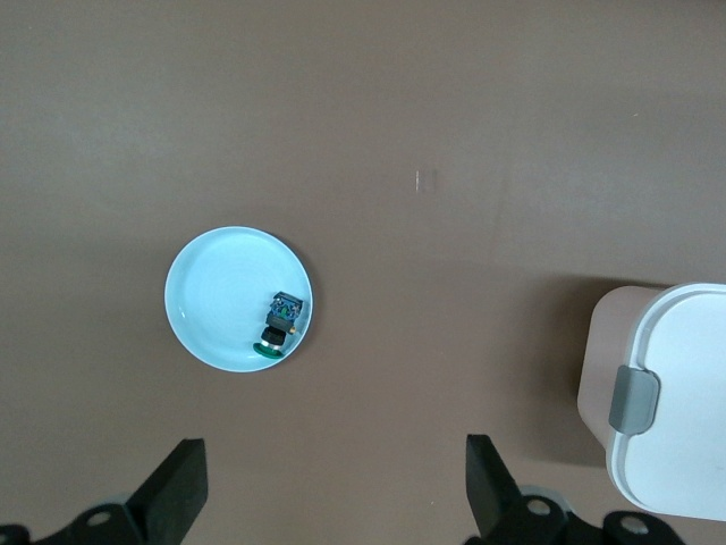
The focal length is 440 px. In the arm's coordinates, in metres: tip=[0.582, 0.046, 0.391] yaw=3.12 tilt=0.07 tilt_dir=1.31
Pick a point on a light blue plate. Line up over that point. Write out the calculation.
Light blue plate: pixel (209, 288)
Spot straight below the gripper: (364, 277)
Gap right in the image ≈ -0.198 m
Gap up in the image ≈ -0.011 m
Image right, in the arm's axes = (cos(yaw), sin(yaw)) = (cos(3.12), sin(3.12)) = (-1.000, 0.022)
Image up, in the arm's axes = (-sin(yaw), cos(yaw)) = (-0.022, -1.000)
Move = gap right × image right + gap up × image up = -0.198 × (-1.000, 0.022) + (-0.011) × (-0.022, -1.000) = (0.198, 0.007) m
Goal = tip + move = (0.582, 0.046) + (0.198, 0.007) = (0.780, 0.053) m
Distance to move = √(0.198² + 0.007²) = 0.198 m
Already lined up (within 0.02 m)? 0.198 ≥ 0.02, so no
